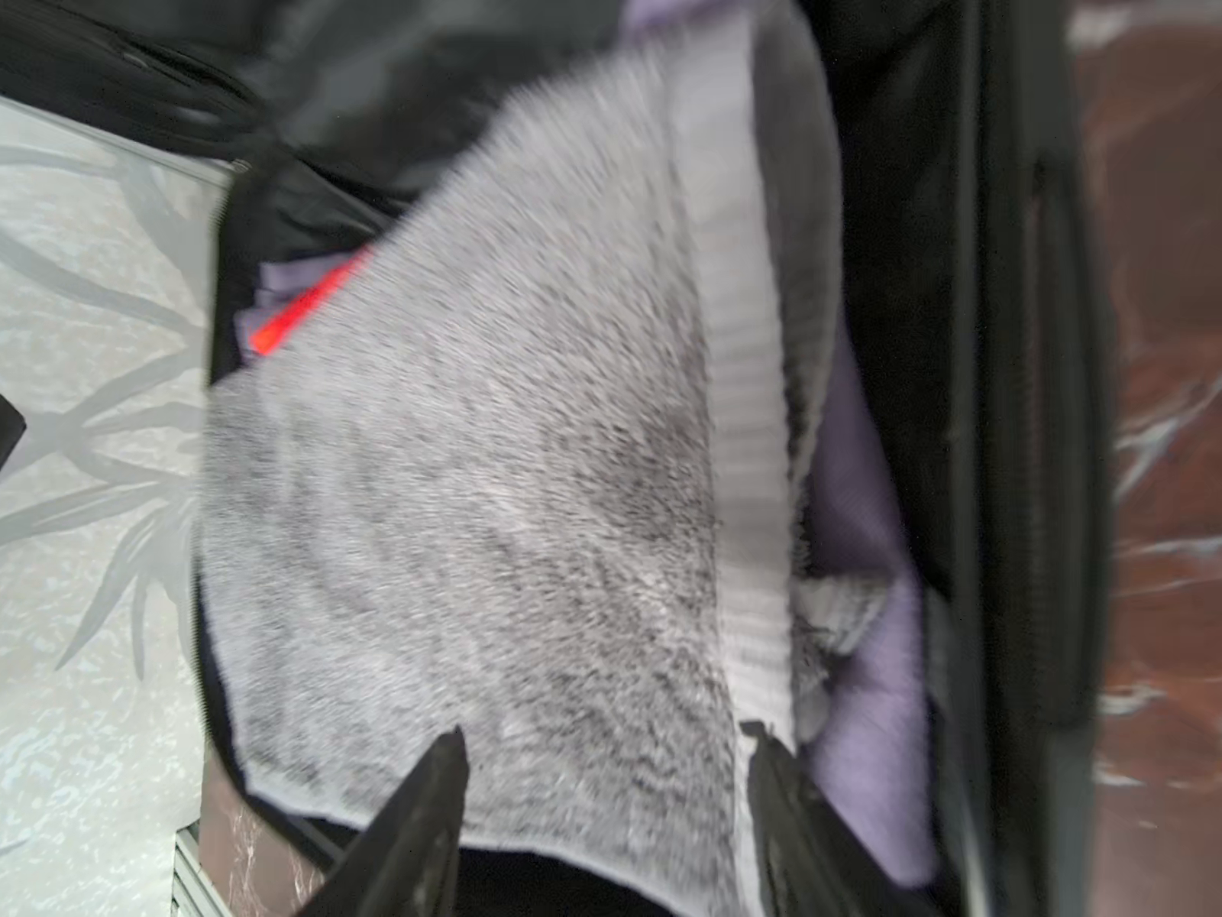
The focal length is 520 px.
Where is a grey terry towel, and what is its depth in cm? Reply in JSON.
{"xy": [503, 485], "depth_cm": 16.3}
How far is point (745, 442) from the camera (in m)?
0.12
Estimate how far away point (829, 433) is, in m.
0.12
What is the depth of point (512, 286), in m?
0.15
